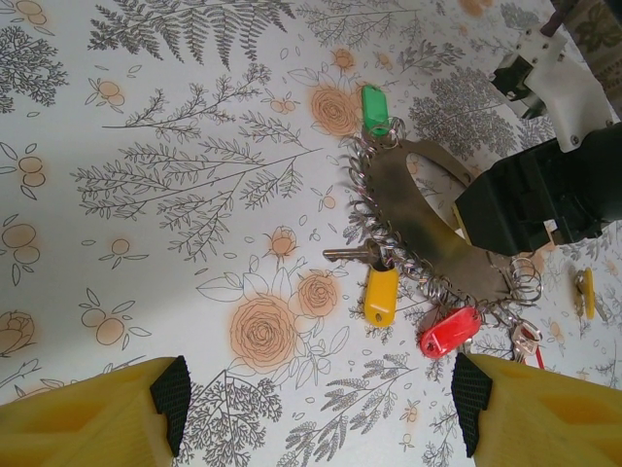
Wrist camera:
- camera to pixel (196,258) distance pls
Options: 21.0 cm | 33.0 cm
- 21.0 cm
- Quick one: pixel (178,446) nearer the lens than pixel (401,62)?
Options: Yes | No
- Yes
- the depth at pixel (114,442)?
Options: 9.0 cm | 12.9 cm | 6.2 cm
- 6.2 cm
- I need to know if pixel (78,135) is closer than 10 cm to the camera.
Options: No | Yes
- No
